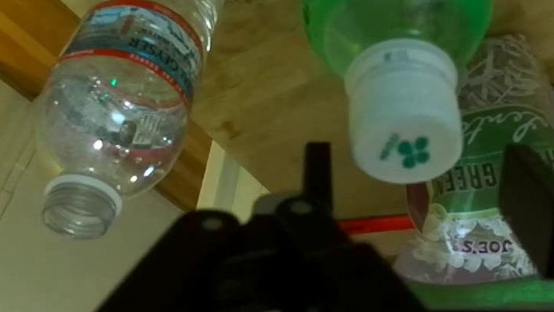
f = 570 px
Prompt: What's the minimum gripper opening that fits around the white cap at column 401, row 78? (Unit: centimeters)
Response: 2.8 centimeters

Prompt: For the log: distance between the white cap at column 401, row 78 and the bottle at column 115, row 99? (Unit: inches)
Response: 5.2 inches

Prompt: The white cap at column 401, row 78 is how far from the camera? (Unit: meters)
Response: 0.145 meters

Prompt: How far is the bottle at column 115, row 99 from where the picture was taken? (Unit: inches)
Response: 9.1 inches

